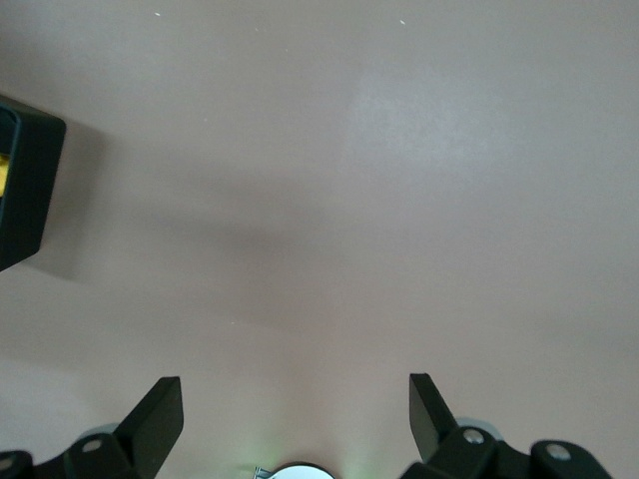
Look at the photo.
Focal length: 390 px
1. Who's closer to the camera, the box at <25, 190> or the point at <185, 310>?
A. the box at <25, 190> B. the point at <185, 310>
A
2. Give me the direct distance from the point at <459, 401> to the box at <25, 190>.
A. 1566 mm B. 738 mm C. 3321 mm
B
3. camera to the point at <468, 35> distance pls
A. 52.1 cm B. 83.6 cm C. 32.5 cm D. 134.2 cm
A
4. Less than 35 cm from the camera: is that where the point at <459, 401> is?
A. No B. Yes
A
